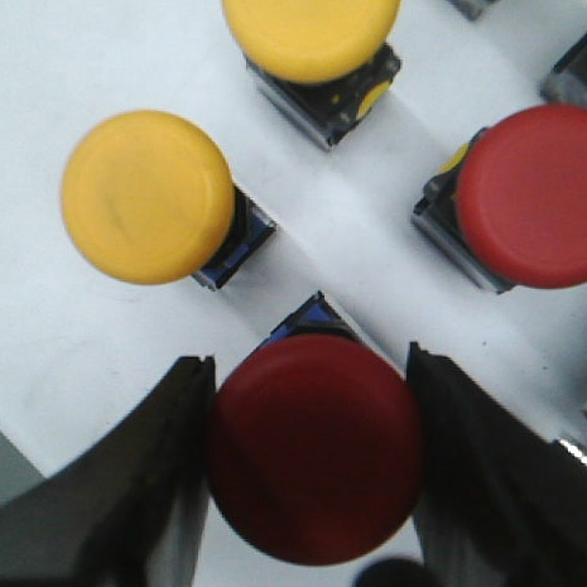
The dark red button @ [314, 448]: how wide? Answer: Roughly 0.037 meters
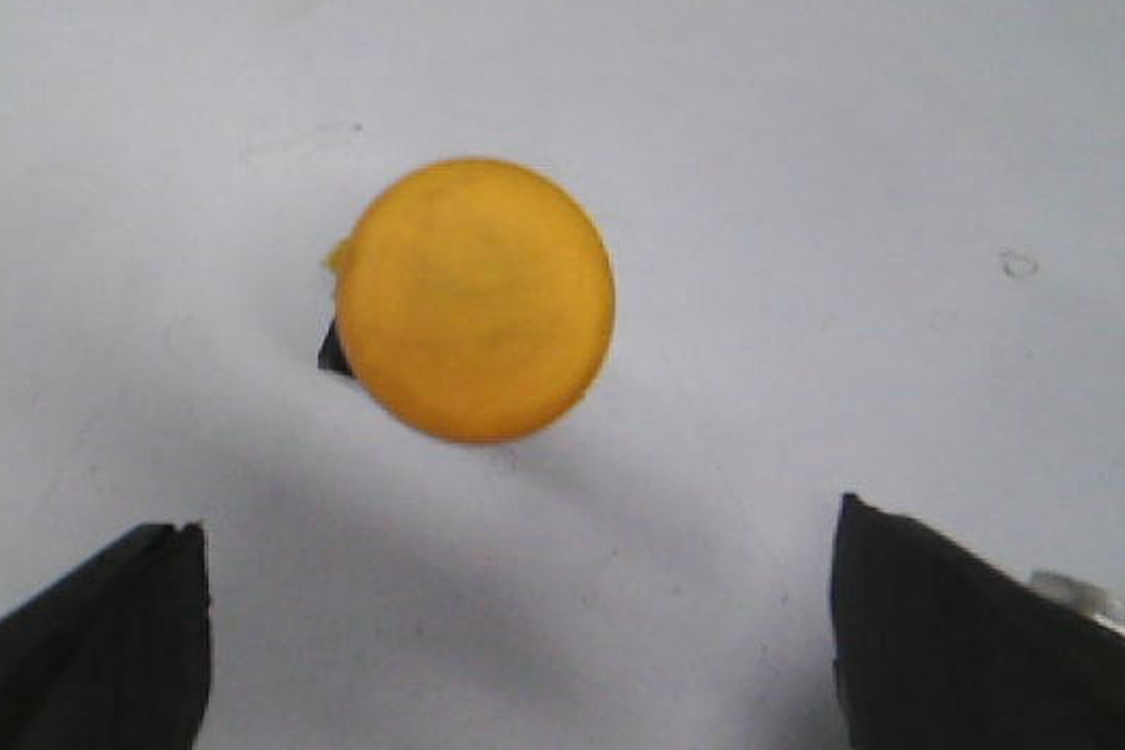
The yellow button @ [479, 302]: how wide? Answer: Roughly 0.038 meters
